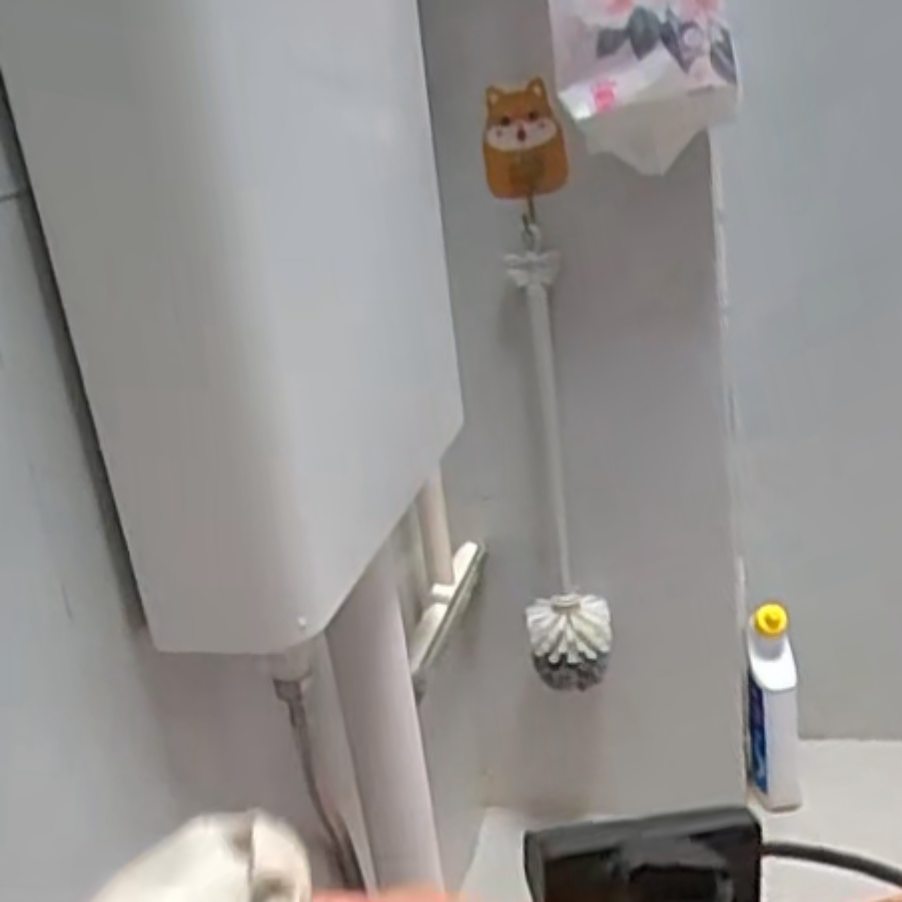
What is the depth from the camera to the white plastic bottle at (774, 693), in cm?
119.1
